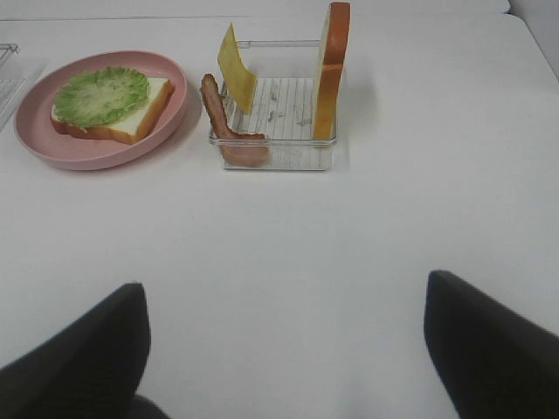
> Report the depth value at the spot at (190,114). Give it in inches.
21.8 in
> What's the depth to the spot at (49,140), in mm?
522 mm
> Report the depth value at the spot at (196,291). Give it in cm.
39.0 cm
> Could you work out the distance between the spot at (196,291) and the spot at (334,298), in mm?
122 mm
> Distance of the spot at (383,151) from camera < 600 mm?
yes
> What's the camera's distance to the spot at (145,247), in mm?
425 mm
